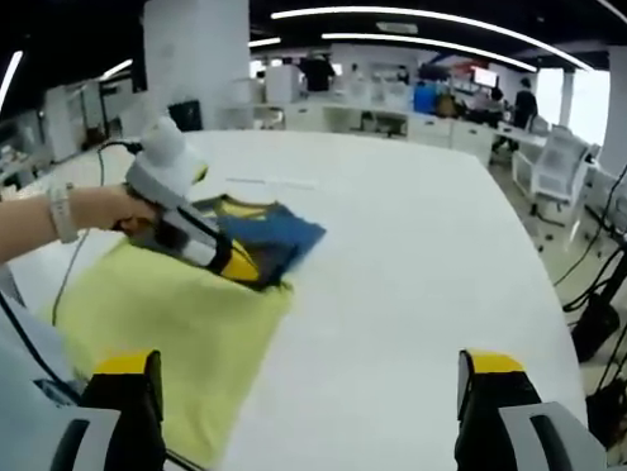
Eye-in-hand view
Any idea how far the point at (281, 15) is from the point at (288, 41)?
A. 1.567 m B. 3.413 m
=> A
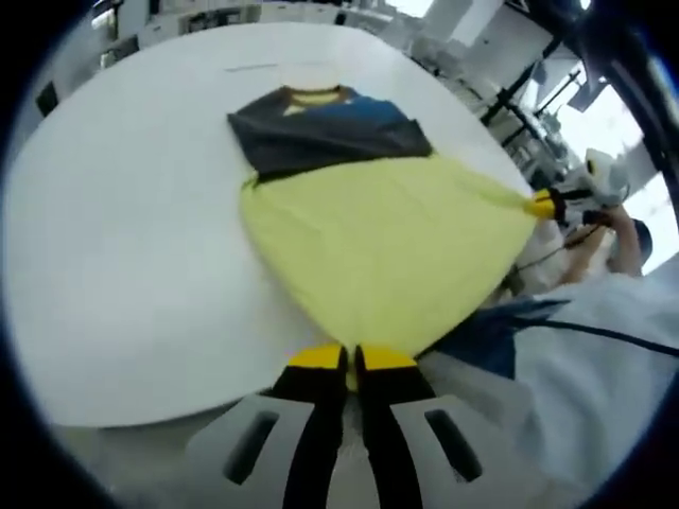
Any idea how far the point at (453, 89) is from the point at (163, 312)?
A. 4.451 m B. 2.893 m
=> A
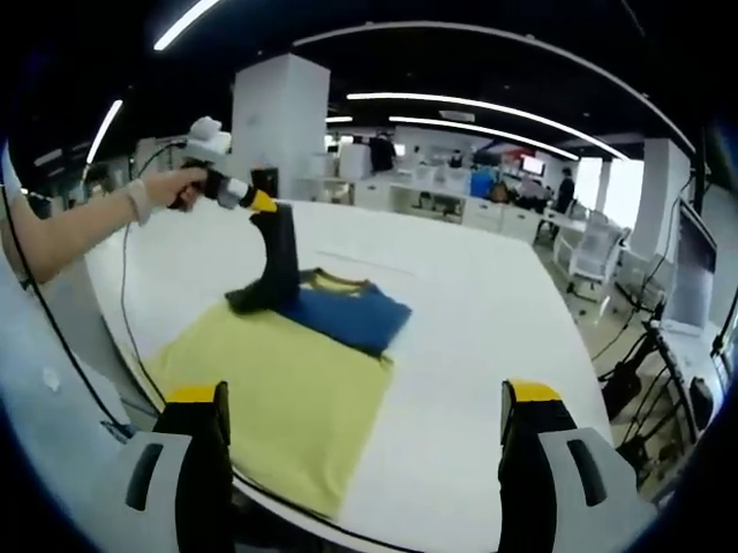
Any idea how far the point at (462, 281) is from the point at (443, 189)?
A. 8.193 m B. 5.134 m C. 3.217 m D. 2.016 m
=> D
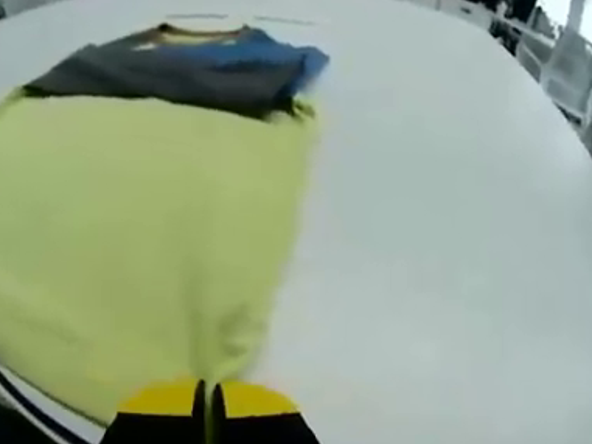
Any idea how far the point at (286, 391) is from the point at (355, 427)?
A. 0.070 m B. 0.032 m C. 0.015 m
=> B
